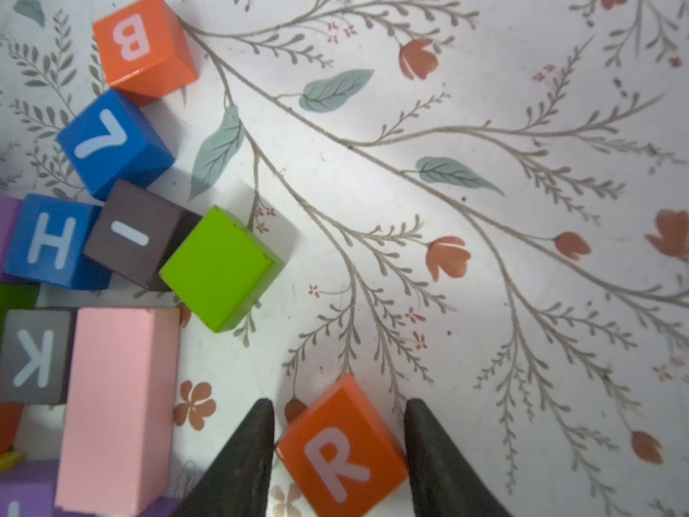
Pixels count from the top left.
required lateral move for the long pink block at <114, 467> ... Left
